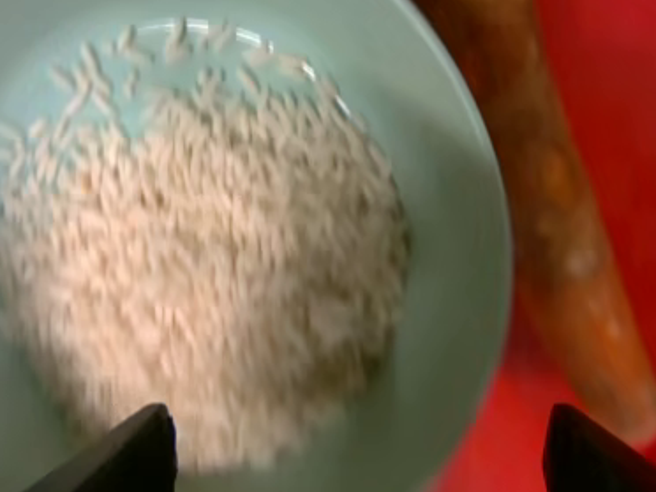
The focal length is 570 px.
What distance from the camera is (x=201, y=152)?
0.116 m

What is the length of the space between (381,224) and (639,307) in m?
0.068

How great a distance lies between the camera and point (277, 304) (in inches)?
4.75

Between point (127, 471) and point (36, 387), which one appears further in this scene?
point (36, 387)

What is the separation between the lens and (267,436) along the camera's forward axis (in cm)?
12.3

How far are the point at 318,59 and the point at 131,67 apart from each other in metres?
0.038

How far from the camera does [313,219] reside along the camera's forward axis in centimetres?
11.7

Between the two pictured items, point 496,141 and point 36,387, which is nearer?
point 496,141

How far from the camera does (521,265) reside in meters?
0.110

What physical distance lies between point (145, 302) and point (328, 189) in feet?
0.149

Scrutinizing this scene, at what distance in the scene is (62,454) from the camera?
124 mm

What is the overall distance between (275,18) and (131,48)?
0.101 feet

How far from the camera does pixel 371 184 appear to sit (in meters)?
0.114

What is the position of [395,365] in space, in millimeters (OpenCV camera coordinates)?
(14, 24, 115)

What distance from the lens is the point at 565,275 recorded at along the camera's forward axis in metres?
0.108

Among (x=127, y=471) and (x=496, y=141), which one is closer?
(x=127, y=471)

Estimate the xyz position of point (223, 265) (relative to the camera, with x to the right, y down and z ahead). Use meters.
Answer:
(-0.021, 0.004, 0.120)

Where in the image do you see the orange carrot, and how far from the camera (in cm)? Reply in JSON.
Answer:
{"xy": [558, 214], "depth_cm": 10.3}
